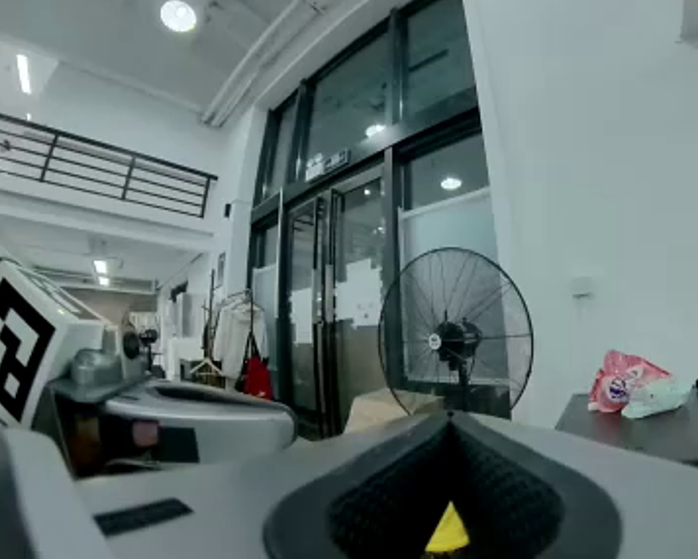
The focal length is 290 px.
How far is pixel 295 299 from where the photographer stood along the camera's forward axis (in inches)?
130.09

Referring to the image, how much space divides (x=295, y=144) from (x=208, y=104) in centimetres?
272.7

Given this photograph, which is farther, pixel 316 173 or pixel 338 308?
pixel 316 173

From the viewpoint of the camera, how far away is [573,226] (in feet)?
3.354

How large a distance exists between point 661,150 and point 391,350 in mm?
2015

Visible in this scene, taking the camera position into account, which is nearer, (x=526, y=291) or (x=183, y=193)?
(x=526, y=291)

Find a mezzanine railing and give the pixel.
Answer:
(77,169)

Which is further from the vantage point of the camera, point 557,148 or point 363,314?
point 363,314

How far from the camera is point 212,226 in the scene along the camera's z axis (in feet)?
16.392

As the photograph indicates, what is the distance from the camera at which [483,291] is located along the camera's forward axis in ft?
4.193

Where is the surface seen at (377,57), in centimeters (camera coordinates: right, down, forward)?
(17.2, -257.9, 300.8)

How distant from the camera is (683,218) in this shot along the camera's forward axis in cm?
65.0

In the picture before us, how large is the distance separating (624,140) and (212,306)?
156.32 inches

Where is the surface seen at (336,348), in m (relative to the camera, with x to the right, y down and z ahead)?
(-0.127, 0.615, 2.713)

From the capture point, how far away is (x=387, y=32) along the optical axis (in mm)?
2993

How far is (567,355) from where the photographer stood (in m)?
1.002

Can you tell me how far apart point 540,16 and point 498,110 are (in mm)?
741

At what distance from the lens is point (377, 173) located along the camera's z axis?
2533 millimetres
